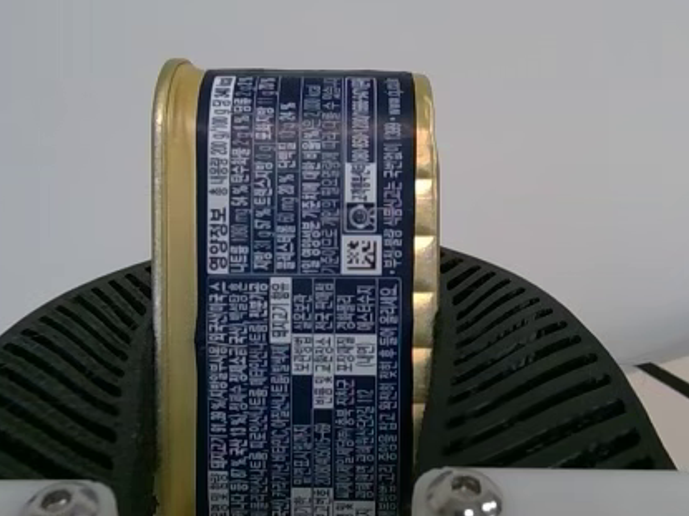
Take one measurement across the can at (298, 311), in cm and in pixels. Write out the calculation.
Real size ≈ 4.5 cm
Edge pixels: (155, 311), (435, 311)
Size in the image = 435 - 155 = 280 px
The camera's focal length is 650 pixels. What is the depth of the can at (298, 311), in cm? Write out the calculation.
Distance = focal length · real size / size in the image = 650 · 4.5 / 280 = 10.4 cm
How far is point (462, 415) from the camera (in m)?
0.09
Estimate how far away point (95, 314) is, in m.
0.11
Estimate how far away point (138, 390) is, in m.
0.09
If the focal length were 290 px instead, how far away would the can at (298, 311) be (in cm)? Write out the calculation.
Distance = focal length · real size / size in the image = 290 · 4.5 / 280 = 4.7 cm
